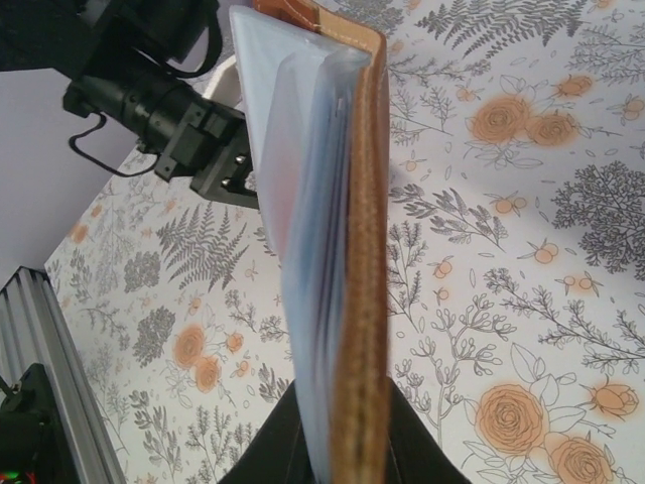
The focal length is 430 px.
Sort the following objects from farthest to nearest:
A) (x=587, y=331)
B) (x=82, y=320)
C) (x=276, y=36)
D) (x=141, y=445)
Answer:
(x=82, y=320) > (x=141, y=445) > (x=587, y=331) > (x=276, y=36)

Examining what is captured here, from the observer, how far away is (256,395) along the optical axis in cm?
35.2

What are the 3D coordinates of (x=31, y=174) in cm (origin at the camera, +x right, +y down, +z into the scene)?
(-40.8, -9.4, 62.0)

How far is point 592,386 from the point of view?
23.4cm

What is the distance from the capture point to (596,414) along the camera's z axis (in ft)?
0.746

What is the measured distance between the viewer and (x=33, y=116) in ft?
1.932

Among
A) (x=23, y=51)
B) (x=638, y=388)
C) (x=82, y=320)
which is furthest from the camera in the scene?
(x=82, y=320)

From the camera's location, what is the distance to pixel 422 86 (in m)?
0.392

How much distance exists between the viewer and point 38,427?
452 mm

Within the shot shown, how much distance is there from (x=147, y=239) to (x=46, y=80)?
261 mm

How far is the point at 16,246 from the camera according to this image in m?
0.656

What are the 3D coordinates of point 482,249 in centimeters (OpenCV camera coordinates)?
(11.3, 0.5, 30.0)

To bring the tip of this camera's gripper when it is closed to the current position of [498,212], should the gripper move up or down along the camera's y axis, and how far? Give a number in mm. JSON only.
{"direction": "up", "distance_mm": 56}

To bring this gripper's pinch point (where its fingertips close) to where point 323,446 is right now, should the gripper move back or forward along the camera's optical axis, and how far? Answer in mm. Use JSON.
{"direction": "back", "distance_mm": 31}

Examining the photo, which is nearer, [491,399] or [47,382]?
[491,399]

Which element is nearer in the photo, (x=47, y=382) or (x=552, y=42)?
(x=552, y=42)

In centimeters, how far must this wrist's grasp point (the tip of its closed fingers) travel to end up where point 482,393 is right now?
20.1

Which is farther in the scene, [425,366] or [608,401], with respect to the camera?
[425,366]

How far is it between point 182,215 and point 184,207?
12 millimetres

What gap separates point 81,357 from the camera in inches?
19.85

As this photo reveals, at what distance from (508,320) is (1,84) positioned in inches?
25.15

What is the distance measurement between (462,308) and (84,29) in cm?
31.8

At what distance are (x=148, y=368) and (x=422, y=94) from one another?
1.224ft

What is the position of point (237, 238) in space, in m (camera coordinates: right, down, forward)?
(-0.086, -0.004, 0.443)

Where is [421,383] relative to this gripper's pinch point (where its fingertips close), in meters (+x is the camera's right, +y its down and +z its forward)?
(0.061, 0.060, 0.190)

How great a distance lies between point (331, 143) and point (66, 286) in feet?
2.024

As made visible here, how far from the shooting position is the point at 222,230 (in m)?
0.460
